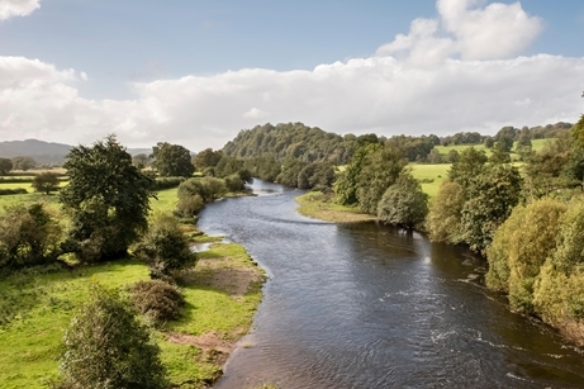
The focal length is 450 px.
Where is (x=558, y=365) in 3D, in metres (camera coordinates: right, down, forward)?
(15.58, 10.00, 26.12)

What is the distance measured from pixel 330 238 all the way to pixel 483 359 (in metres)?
40.3

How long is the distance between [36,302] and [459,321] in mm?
31074

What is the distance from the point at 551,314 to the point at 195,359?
24144mm

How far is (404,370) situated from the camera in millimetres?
26444

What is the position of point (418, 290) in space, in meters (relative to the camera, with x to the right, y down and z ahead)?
(11.43, 8.65, 40.49)

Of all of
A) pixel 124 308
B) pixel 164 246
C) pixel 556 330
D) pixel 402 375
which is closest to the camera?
pixel 124 308

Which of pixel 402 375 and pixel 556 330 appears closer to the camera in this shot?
pixel 402 375

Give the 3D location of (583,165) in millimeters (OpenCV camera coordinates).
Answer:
(37627, -3745, 56367)

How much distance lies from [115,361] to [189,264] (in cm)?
2357

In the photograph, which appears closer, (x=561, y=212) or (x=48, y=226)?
(x=561, y=212)

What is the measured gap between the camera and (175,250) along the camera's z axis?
4346 cm

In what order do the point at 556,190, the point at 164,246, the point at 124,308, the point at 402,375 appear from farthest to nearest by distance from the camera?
1. the point at 556,190
2. the point at 164,246
3. the point at 402,375
4. the point at 124,308

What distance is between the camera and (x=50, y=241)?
151ft

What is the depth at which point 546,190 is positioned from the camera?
4997 centimetres

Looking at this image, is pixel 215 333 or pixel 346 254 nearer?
pixel 215 333

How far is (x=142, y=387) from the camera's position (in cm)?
2032

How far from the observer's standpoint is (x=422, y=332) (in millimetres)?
31542

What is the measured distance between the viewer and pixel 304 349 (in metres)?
29.8

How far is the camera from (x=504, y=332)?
1225 inches

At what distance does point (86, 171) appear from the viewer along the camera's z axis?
49.4 meters

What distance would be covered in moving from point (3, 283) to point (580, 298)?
43883mm

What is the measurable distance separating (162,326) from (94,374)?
11511mm
